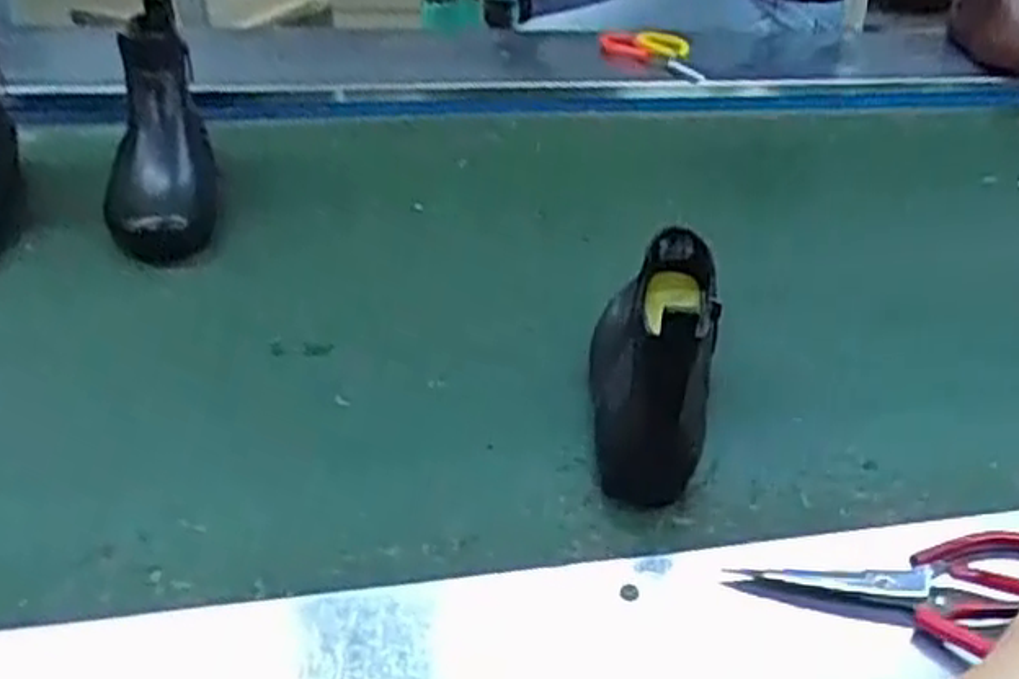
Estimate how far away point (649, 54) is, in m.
1.280
